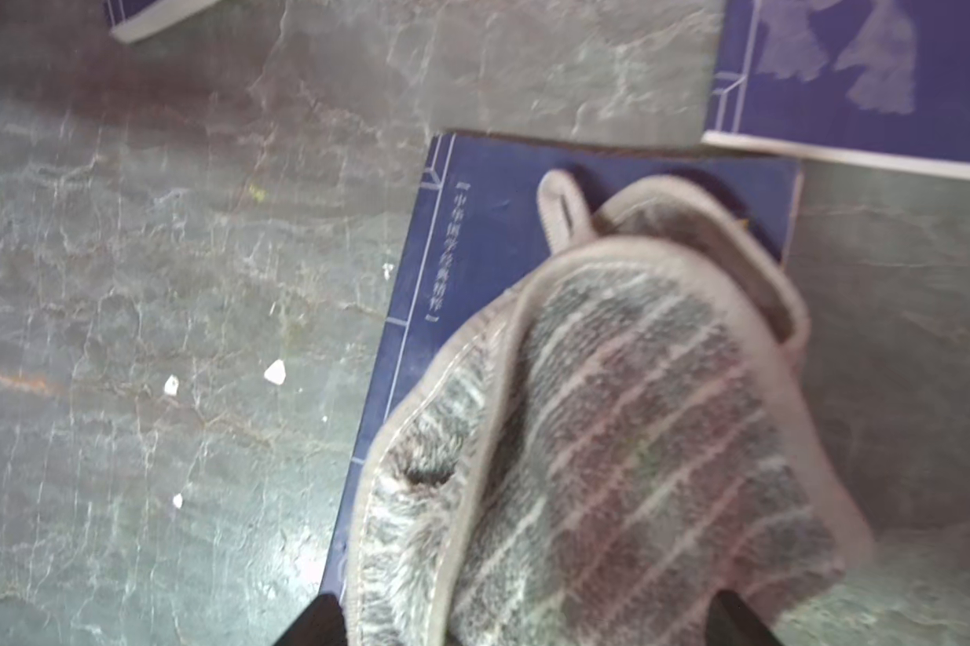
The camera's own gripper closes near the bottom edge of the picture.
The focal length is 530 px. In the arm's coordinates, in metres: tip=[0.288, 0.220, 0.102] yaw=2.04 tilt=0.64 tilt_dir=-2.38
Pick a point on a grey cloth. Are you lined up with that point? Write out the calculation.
Grey cloth: at (594, 476)
Spot straight below the gripper: (558, 570)
Error right in the picture ~ 0.009 m
Error up in the picture ~ 0.022 m
Picture right, in the arm's axes = (cos(yaw), sin(yaw)) = (cos(2.04), sin(2.04)) = (-0.452, 0.892)
Picture up, in the arm's axes = (-sin(yaw), cos(yaw)) = (-0.892, -0.452)
Move = error right * picture right + error up * picture up = 0.009 * (-0.452, 0.892) + 0.022 * (-0.892, -0.452) = (-0.024, -0.002) m
Goal = tip + move = (0.288, 0.220) + (-0.024, -0.002) = (0.264, 0.218) m
Length of the move = sqrt((-0.024)**2 + (-0.002)**2) = 0.024 m
Lined up (within 0.02 m)? 0.024 >= 0.02, so no
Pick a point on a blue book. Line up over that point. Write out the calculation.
Blue book: at (480, 232)
Spot straight below the gripper: (558, 570)
Error right in the picture ~ -0.035 m
Error up in the picture ~ 0.097 m
Picture right, in the arm's axes = (cos(yaw), sin(yaw)) = (cos(2.04), sin(2.04)) = (-0.452, 0.892)
Picture up, in the arm's axes = (-sin(yaw), cos(yaw)) = (-0.892, -0.452)
Move = error right * picture right + error up * picture up = -0.035 * (-0.452, 0.892) + 0.097 * (-0.892, -0.452) = (-0.071, -0.075) m
Goal = tip + move = (0.288, 0.220) + (-0.071, -0.075) = (0.217, 0.145) m
Length of the move = sqrt((-0.071)**2 + (-0.075)**2) = 0.103 m
Lined up to begin with (within 0.02 m)? 0.103 >= 0.02, so no
